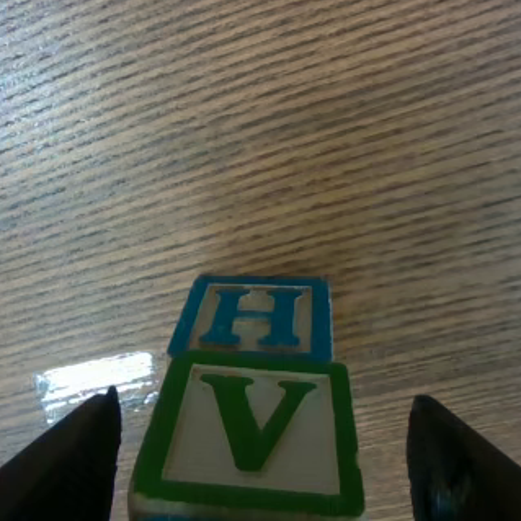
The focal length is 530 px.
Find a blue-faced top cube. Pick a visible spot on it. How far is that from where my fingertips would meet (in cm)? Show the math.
Where the fingertips would meet: pixel (261, 419), depth ~ 9.5 cm
Blue-faced top cube: pixel (252, 314), depth ~ 10.1 cm
Forward = object depth - fingertip depth = 10.1 - 9.5 = 0.6 cm
Right of the fingertips ~ -0.2 cm
Down from the fingertips ~ -1.8 cm
Straight-line distance = sqrt(forward**2 + right**2 + down**2) = sqrt(0.6**2 + (-0.2)**2 + (-1.8)**2) = 1.9 cm
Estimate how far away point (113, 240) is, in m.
0.12
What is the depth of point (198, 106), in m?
0.10
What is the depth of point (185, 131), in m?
0.11
